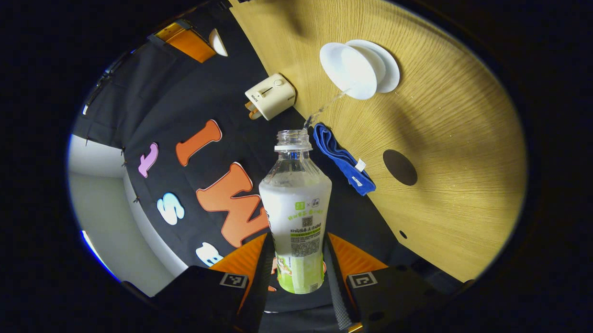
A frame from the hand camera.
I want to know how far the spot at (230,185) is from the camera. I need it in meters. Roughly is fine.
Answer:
0.63 meters
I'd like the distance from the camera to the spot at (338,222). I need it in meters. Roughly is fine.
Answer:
0.59 meters
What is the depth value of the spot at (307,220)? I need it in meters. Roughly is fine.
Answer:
0.10 meters
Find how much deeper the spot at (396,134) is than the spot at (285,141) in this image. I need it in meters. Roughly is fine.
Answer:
0.11 meters
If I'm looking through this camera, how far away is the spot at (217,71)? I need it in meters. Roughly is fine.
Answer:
0.51 meters
